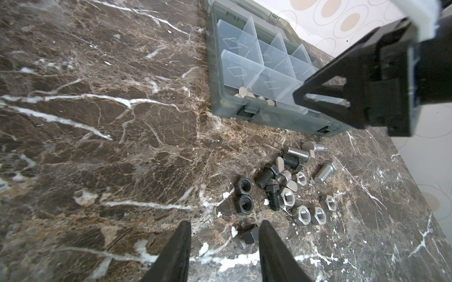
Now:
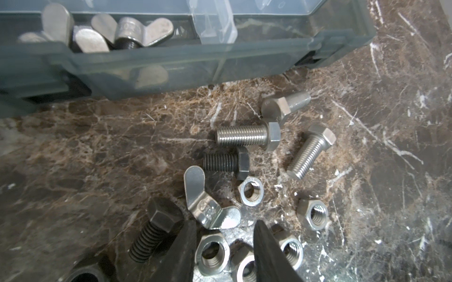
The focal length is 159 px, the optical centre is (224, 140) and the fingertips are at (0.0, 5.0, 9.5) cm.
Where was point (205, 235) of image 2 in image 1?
[284, 188]
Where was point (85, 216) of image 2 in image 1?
[239, 162]
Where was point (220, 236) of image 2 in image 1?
[291, 191]
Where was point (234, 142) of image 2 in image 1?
[294, 154]
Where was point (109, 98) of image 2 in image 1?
[249, 121]
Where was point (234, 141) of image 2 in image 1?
[294, 153]
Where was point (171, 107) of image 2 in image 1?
[267, 132]
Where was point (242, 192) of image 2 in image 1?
[297, 177]
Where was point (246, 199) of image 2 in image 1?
[299, 180]
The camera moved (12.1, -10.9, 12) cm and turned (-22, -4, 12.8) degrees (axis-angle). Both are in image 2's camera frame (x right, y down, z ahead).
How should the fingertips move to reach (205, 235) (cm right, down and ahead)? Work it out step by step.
Match in image 1: (284, 188)
Lens distortion: small
Corrected for the turn = (284, 188) rotated by (22, 4, -12.8) degrees = (298, 111)
Parallax in y = 111 - 235 = -124 px
Pixels from centre = 111 - 140 = -29 px
Depth = (focal length * move down - pixels from centre * move ahead) / parallax = (159 * (-10.9) - (-29) * 12) / (-124) = (-1733.1 - (-348)) / (-124) = -1385.1 / (-124) = 11.2 cm
Right of the camera ≈ -1.3 cm
Down from the camera ≈ 6.3 cm
From the fingertips = (right, down, depth) - fingertips = (-1.3, 6.3, 11.2) - (0.0, 5.0, 9.5) = (-1.3, 1.3, 1.7) cm
Would closing now pinch that exact spot? maybe
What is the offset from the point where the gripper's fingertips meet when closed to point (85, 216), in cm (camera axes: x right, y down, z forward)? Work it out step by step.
Match in image 1: (239, 162)
Lens distortion: small
Corrected for the turn = (239, 162) rotated by (22, 4, -12.8) degrees = (249, 95)
Parallax in x = 249 - 85 = 164 px
Pixels from centre = 249 - 224 = 25 px
Depth = (focal length * move right - pixels from centre * move ahead) / parallax = (159 * 12.1 - 25 * 12) / 164 = (1923.9 - 300) / 164 = 1623.9 / 164 = 9.9 cm
Right of the camera ≈ -8.7 cm
Down from the camera ≈ 4.5 cm
From the fingertips = (right, down, depth) - fingertips = (-8.7, 4.5, 9.9) - (0.0, 5.0, 9.5) = (-8.7, -0.5, 0.4) cm
Would closing now pinch that exact spot? no
